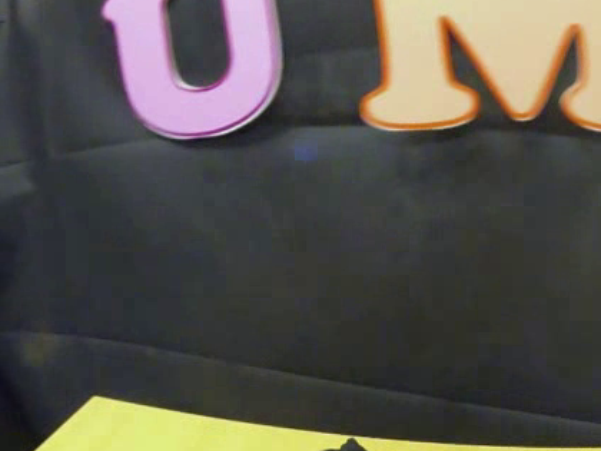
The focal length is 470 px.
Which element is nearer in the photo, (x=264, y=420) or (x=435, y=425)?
(x=435, y=425)

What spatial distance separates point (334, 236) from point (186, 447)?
30.9 cm

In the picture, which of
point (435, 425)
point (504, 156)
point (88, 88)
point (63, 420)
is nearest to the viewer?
point (504, 156)

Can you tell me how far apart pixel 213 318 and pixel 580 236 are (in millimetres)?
476

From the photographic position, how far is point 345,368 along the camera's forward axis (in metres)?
0.57

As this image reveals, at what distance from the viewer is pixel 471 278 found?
19.37 inches

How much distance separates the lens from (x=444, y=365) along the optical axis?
52.0 centimetres

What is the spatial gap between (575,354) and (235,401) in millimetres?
482

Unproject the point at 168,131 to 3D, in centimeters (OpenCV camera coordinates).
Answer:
(-17.0, -15.0, 60.1)

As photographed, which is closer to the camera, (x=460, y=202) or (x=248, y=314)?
(x=460, y=202)

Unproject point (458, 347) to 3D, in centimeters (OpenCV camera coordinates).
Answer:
(18.5, 15.2, 50.9)

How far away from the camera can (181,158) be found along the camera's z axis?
1.974 ft

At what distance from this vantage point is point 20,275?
2.354ft

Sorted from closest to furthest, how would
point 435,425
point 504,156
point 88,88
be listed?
point 504,156 → point 435,425 → point 88,88

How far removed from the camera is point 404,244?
51.6cm

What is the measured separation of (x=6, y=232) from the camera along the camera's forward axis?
699 millimetres

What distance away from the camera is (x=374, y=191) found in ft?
1.70

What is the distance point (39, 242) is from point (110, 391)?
1.040 ft

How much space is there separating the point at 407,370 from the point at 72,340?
0.55 meters

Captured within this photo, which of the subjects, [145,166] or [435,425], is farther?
[145,166]

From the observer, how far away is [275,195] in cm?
56.5

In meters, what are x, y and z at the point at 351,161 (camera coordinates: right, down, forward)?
(0.055, -0.083, 0.522)

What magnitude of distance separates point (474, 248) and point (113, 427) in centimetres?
46.0
